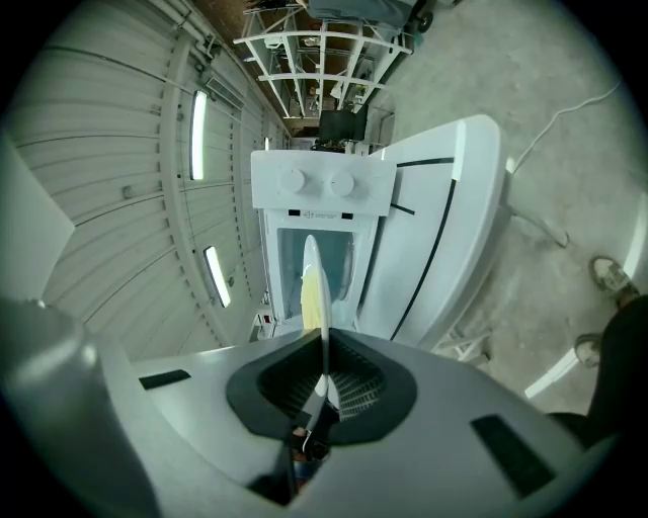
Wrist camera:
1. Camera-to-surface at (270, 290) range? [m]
Around 0.366 m.
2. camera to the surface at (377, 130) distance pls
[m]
1.979 m, roughly.
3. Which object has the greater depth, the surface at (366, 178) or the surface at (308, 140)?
Looks like the surface at (308, 140).
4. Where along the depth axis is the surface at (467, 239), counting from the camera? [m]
0.121 m or so.
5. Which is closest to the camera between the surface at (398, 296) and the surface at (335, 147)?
The surface at (398, 296), by the look of it.
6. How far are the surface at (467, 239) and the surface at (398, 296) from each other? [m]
0.157 m
